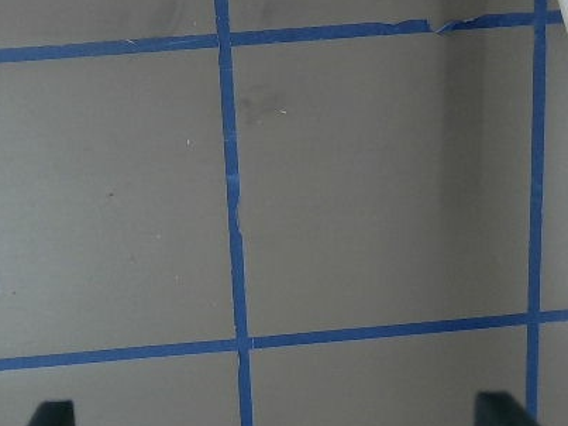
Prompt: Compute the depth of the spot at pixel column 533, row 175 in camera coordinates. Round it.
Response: about 53 cm

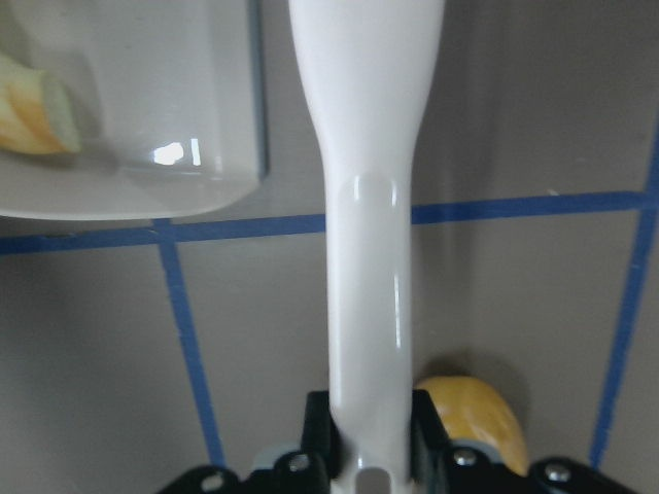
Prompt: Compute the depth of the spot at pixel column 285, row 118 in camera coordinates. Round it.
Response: about 22 cm

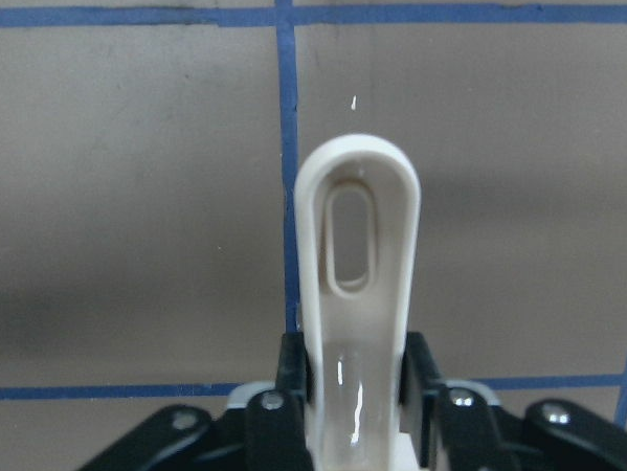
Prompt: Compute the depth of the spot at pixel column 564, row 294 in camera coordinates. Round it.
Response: about 32 cm

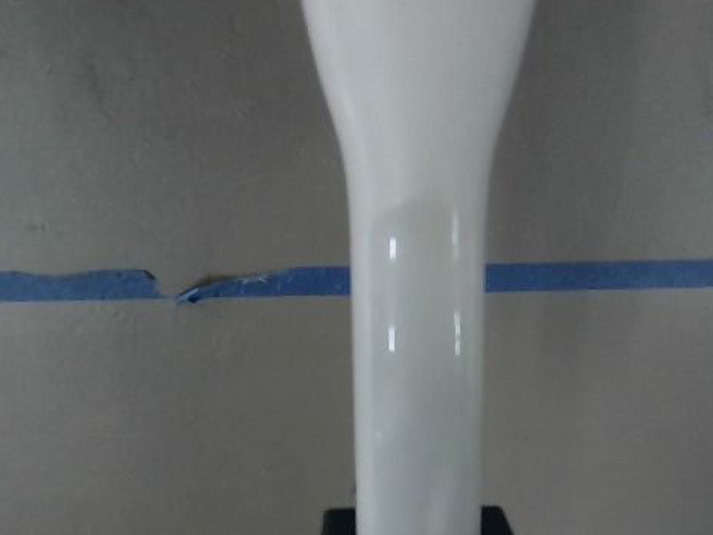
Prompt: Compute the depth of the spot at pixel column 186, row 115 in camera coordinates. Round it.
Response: about 19 cm

